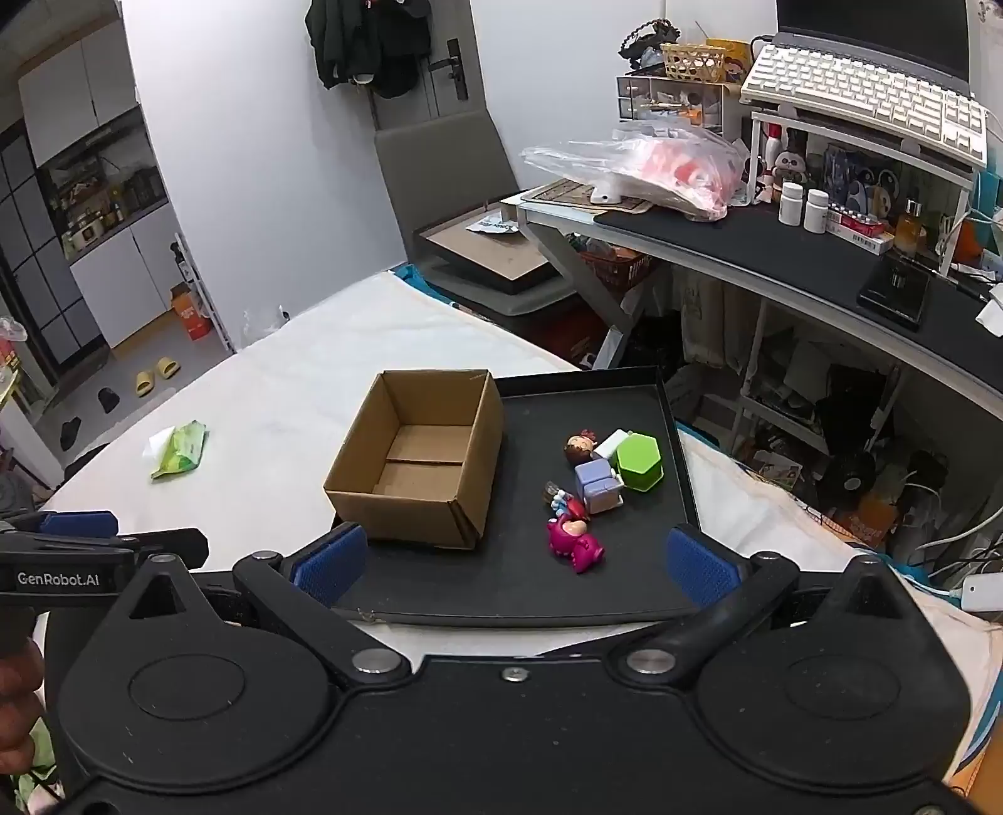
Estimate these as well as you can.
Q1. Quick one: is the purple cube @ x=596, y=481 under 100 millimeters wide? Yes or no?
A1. yes

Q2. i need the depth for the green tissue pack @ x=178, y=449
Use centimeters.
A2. Looks like 63.8 centimeters.

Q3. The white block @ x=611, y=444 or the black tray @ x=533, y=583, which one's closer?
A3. The black tray is nearer.

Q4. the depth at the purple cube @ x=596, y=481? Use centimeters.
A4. The depth is 49.1 centimeters.

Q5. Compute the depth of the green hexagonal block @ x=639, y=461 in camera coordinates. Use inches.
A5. The depth is 19.3 inches.

